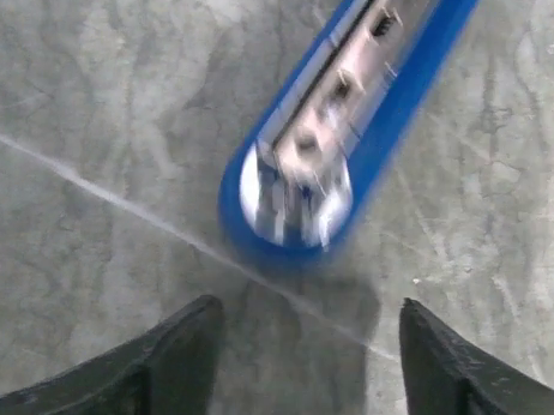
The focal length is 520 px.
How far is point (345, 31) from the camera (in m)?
0.132
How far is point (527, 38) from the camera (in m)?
0.182
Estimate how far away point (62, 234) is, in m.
0.146
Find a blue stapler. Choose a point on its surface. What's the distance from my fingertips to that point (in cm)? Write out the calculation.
Where the fingertips would meet: at (308, 306), depth ≈ 14.9 cm
Blue stapler: at (307, 164), depth ≈ 12.4 cm
Ahead = object depth - fingertip depth = 12.4 - 14.9 = -2.5 cm
Right of the fingertips ≈ 0.1 cm
Down from the fingertips ≈ -3.7 cm
Straight-line distance = √(ahead² + right² + down²) = √((-2.5)² + 0.1² + (-3.7)²) = 4.5 cm
